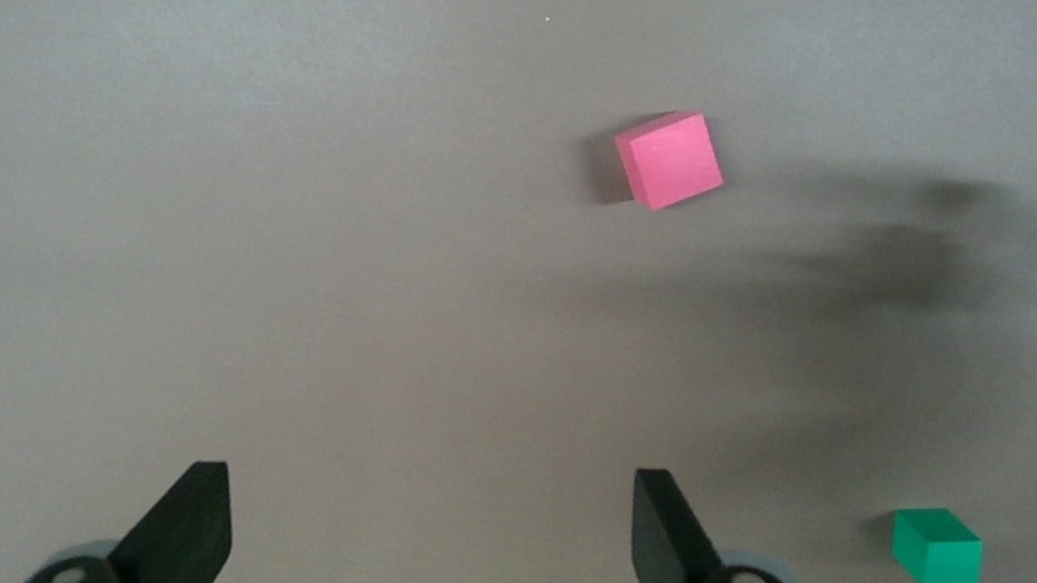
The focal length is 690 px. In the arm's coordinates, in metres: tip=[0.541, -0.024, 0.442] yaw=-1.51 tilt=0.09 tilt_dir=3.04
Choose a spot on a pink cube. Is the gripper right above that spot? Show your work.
Pink cube: pixel (670, 160)
Where the gripper would land: (470, 226)
Gap right in the picture ≈ 0.158 m
Gap up in the picture ≈ 0.058 m
Picture right, in the arm's axes = (cos(yaw), sin(yaw)) = (cos(-1.51), sin(-1.51)) = (0.061, -0.998)
Picture up, in the arm's axes = (-sin(yaw), cos(yaw)) = (0.998, 0.061)
Move = gap right * picture right + gap up * picture up = 0.158 * (0.061, -0.998) + 0.058 * (0.998, 0.061) = (0.068, -0.154) m
New position = tip + move = (0.541, -0.024) + (0.068, -0.154) = (0.609, -0.178) m
Length of the move = sqrt(0.068^2 + (-0.154)^2) = 0.168 m
Lined up (within 0.02 m)? 0.168 >= 0.02, so no
